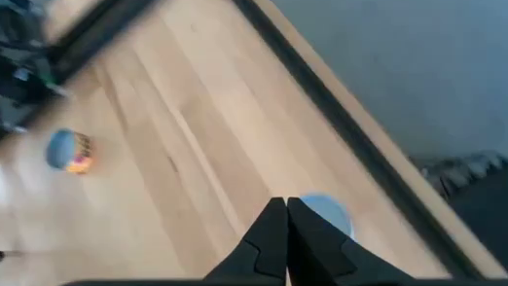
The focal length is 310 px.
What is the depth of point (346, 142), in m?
0.34
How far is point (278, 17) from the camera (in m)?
0.40
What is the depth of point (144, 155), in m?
0.44
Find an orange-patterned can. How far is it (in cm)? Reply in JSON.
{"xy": [70, 147], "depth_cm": 45.1}
